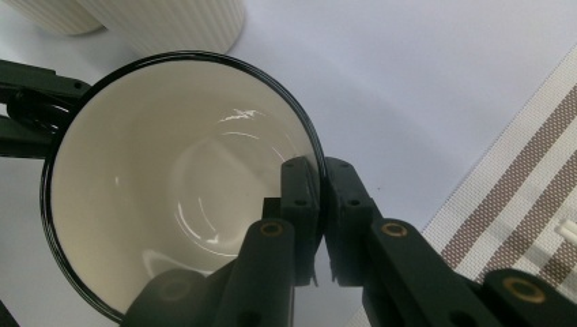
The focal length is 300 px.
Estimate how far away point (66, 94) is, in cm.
10.5
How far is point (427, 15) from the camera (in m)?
0.21
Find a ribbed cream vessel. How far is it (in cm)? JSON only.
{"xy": [161, 25], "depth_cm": 15.6}
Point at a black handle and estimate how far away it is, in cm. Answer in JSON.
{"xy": [41, 94], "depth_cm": 10.1}
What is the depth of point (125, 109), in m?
0.09
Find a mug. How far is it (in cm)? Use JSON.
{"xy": [174, 138], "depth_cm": 12.4}
